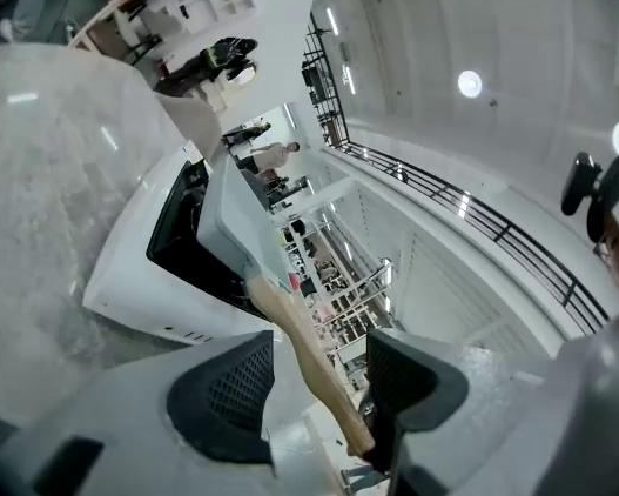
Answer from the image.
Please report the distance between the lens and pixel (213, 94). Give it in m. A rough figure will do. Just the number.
2.2
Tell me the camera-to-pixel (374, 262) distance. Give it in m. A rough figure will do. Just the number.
2.2
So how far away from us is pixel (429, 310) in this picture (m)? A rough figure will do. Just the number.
3.5
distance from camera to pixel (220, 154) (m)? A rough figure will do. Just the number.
4.6
